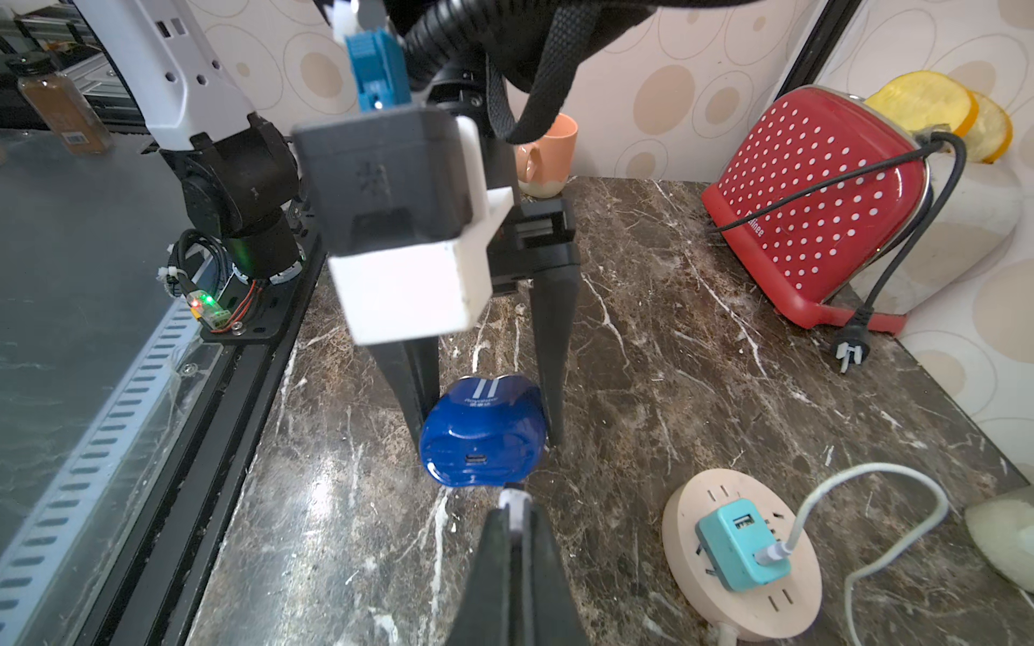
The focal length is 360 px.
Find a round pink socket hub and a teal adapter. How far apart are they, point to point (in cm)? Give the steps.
Round pink socket hub: pixel (783, 604), depth ≈ 24.0 cm
Teal adapter: pixel (738, 550), depth ≈ 21.4 cm
Difference across the image ≈ 6.7 cm
Depth difference = 24.0 − 21.4 = 2.6 cm
Total distance = √(difference across the image² + depth difference²) = √(6.7² + 2.6²) = 7.2 cm
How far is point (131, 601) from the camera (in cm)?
22.9
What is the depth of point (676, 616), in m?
0.25
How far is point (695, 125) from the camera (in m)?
0.66
